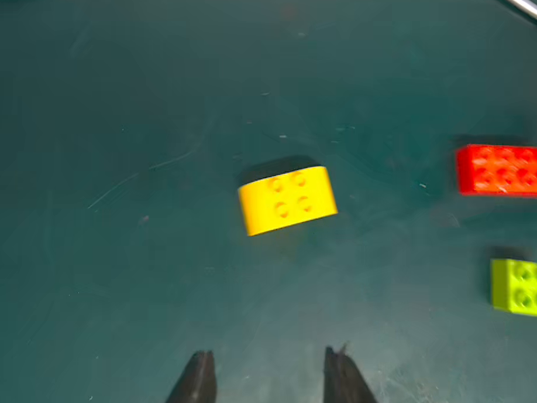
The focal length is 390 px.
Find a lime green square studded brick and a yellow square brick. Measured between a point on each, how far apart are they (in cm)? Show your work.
Lime green square studded brick: pixel (523, 282), depth ≈ 26.6 cm
Yellow square brick: pixel (289, 199), depth ≈ 25.9 cm
Difference across the image ≈ 16.7 cm
Depth difference = 26.6 - 25.9 = 0.7 cm
Distance = √(difference across the image² + depth difference²) = √(16.7² + 0.7²) = 16.7 cm
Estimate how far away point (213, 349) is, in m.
0.253
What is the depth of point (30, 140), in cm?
26.7
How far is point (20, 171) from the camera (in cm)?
26.2
